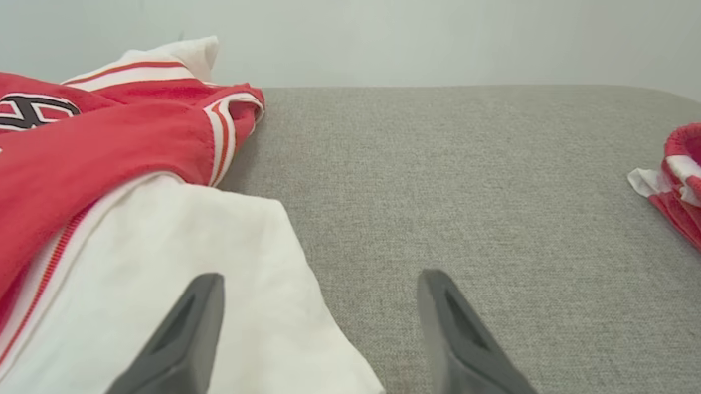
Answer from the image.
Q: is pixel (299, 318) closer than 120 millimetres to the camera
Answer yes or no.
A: No.
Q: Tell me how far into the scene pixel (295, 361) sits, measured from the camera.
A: Roughly 6.1 inches from the viewpoint.
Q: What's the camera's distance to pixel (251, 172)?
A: About 10.5 inches from the camera.
